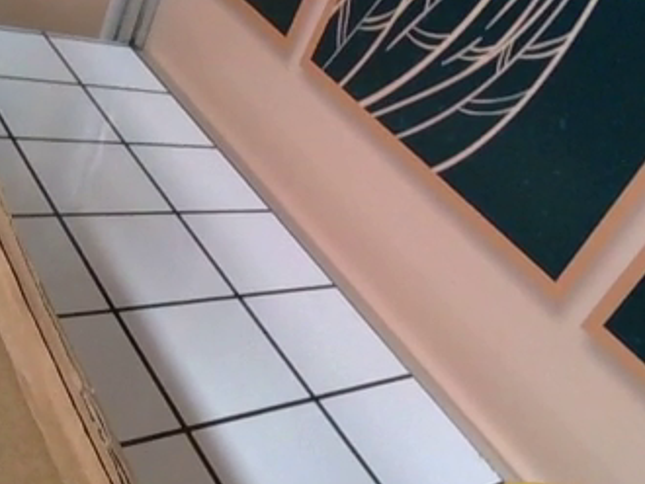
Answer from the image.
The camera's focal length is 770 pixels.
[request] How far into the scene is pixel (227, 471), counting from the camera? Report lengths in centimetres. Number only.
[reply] 42.3
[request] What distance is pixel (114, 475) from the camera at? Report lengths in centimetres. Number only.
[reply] 19.3
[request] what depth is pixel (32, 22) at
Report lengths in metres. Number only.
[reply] 0.823
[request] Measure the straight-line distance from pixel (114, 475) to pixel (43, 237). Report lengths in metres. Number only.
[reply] 0.357
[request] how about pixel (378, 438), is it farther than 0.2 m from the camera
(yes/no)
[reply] Yes
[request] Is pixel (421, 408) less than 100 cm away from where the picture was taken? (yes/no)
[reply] Yes
